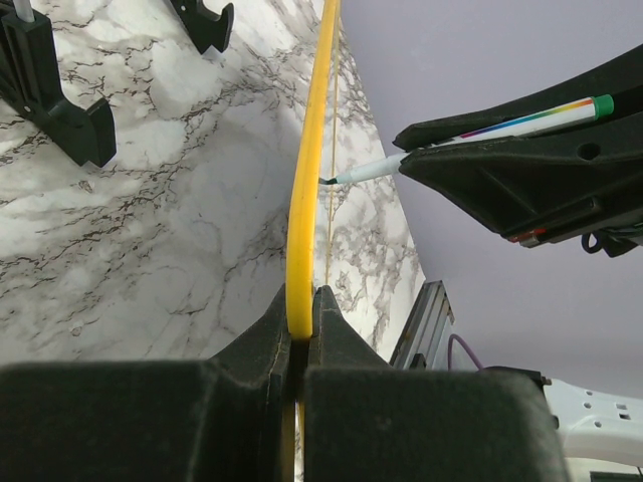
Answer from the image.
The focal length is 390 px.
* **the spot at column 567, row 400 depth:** 16.5 in.
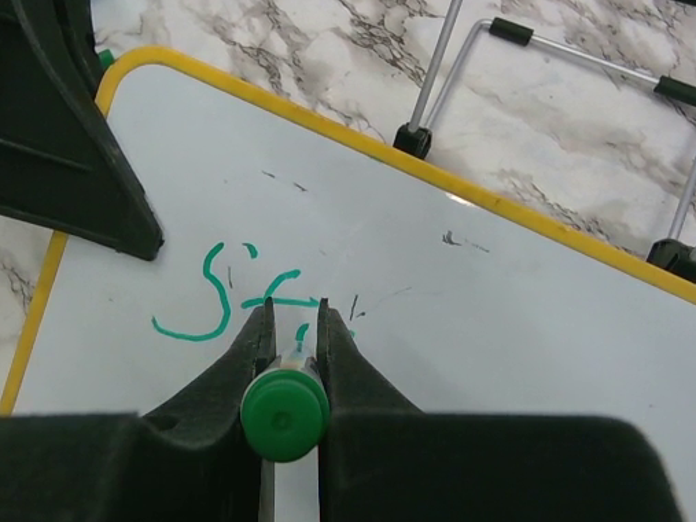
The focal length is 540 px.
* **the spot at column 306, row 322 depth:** 7.5 in.
